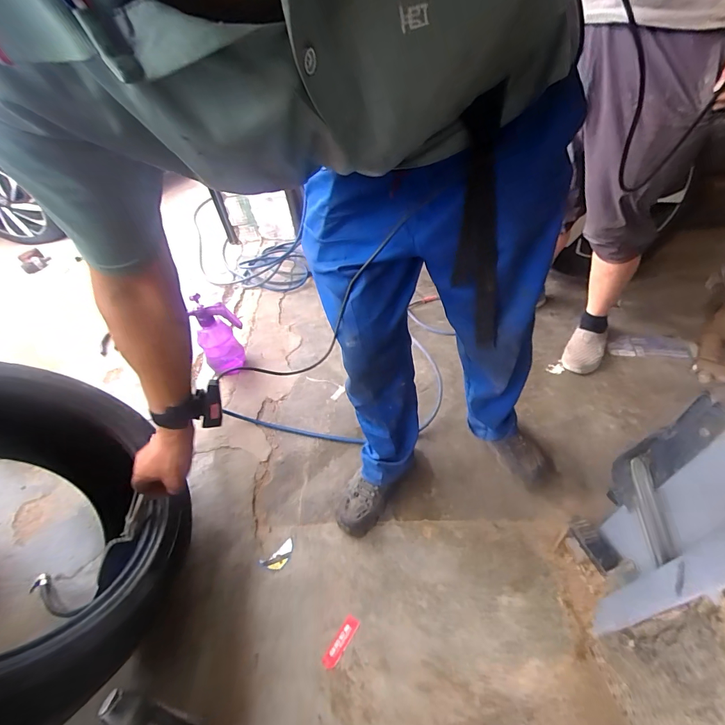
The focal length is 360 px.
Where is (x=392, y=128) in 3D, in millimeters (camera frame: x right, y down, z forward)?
(22, -175, 272)

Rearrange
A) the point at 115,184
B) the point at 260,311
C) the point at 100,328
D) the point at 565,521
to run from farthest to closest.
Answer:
the point at 100,328, the point at 260,311, the point at 565,521, the point at 115,184

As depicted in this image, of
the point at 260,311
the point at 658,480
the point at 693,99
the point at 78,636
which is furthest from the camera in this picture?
the point at 260,311

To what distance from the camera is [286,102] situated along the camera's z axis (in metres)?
0.22

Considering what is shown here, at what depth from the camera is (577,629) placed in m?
0.71

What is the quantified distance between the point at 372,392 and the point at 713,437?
19.27 inches

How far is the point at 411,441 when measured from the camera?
847 millimetres

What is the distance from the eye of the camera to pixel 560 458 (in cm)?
94.8

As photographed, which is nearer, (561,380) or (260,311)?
(561,380)

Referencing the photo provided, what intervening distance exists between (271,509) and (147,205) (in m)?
0.77

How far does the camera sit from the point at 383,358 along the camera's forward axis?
651 mm

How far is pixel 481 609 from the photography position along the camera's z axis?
749mm

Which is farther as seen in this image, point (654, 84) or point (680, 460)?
point (654, 84)

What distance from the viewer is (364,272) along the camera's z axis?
566mm

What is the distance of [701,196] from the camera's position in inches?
56.25

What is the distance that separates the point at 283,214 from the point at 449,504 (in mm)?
1490

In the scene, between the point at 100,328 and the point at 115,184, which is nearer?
the point at 115,184

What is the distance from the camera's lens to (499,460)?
3.126 feet

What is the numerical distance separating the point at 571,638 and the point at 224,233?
6.317 ft

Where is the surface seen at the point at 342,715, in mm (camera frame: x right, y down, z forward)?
(-36, 629, 649)

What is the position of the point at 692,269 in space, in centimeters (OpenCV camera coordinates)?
(128.8, -36.3, 142.2)

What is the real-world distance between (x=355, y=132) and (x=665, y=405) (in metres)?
1.21

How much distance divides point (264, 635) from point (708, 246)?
1946 millimetres
